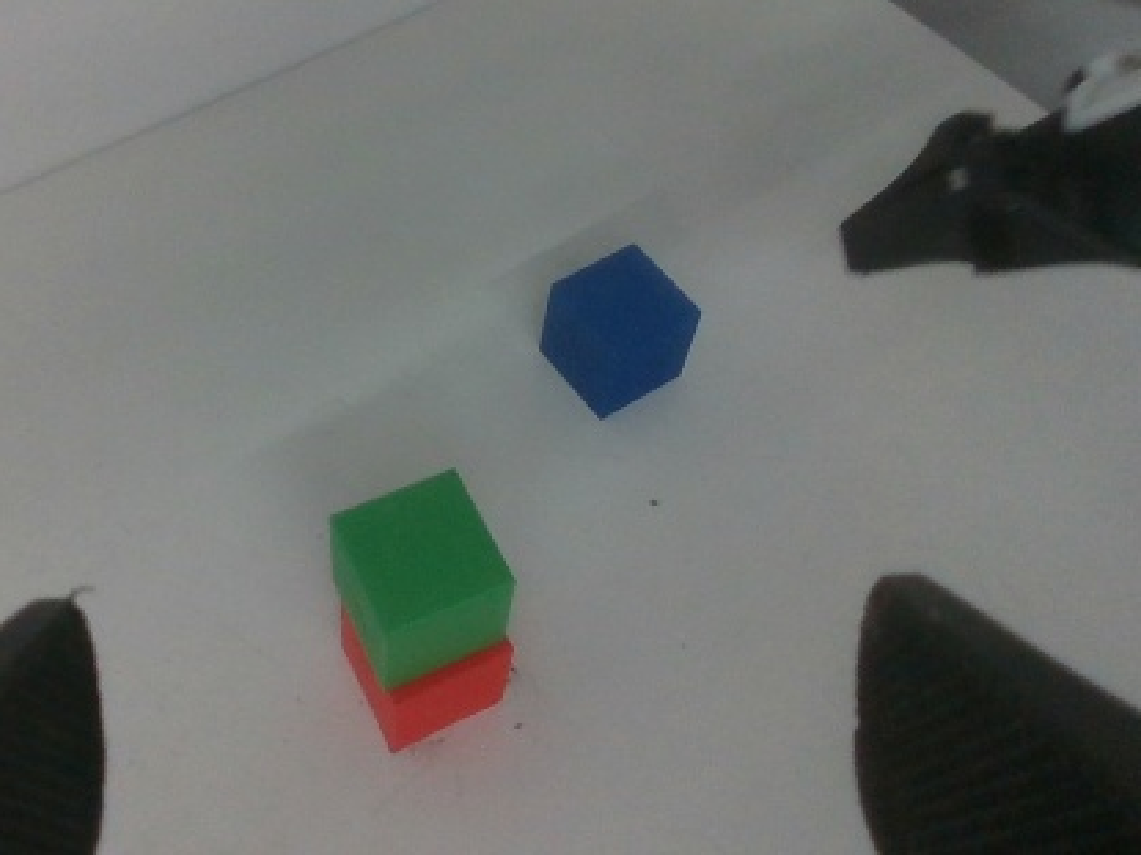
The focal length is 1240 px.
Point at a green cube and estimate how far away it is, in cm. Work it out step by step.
Location: (422, 575)
Edges: (387, 495), (457, 660)
Size in the image = sqrt((457 - 387)^2 + (660 - 495)^2) = 179 px
Actual size: about 6.5 cm
Depth = focal length * actual size / size in the image = 1240 * 6.5 / 179 = 45.0 cm
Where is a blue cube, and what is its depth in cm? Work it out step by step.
Location: (622, 320)
Edges: (562, 375), (672, 280)
Size in the image = sqrt((672 - 562)^2 + (375 - 280)^2) = 145 px
Actual size: about 6.9 cm
Depth = focal length * actual size / size in the image = 1240 * 6.9 / 145 = 59.0 cm
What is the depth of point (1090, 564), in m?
0.542
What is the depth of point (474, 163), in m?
0.680
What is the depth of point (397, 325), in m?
0.616
